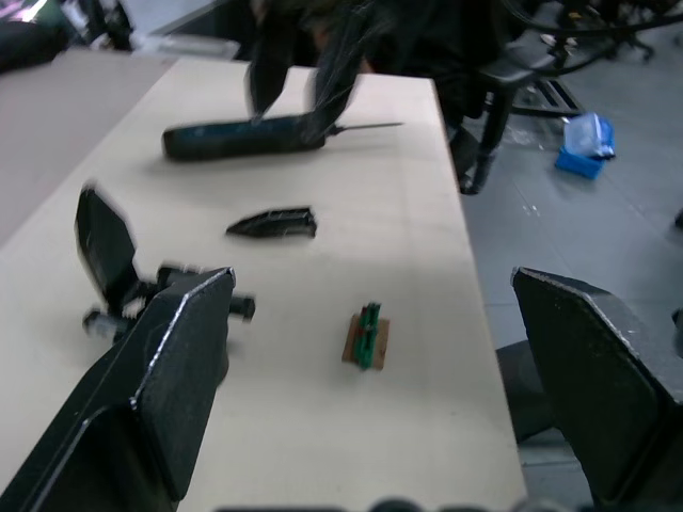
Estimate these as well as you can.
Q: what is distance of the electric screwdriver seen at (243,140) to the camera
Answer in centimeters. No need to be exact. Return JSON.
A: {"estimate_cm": 43}
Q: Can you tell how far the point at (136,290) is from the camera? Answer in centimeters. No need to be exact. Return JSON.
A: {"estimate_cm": 23}
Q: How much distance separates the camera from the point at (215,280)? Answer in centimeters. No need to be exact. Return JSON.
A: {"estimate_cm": 9}
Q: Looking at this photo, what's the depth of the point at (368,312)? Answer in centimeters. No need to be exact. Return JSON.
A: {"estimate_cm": 29}
